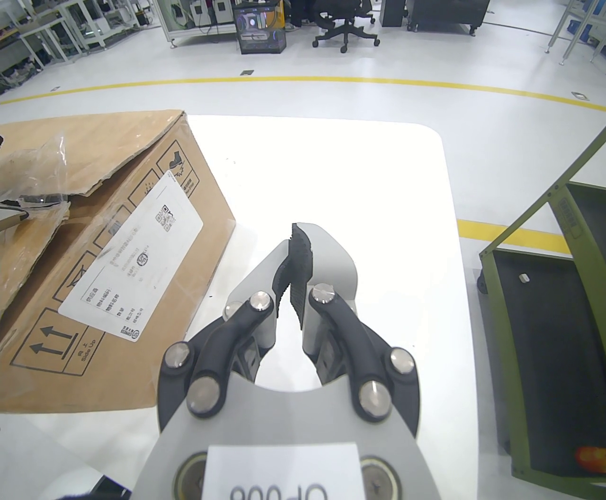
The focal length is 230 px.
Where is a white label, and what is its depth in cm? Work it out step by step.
Pixel: (133, 266)
Edge pixels: (94, 327), (190, 201)
Size in pixels = √((190 - 94)² + (327 - 201)²) = 158 px
Actual size ≈ 13.0 cm
Depth = focal length · actual size / size in pixels = 230 · 13.0 / 158 = 18.9 cm
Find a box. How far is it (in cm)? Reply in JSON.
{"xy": [109, 266], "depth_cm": 15.3}
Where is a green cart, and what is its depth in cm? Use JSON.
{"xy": [534, 331], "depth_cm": 64.0}
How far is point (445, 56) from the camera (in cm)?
195.7
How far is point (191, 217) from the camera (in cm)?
23.4
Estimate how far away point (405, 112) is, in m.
1.51
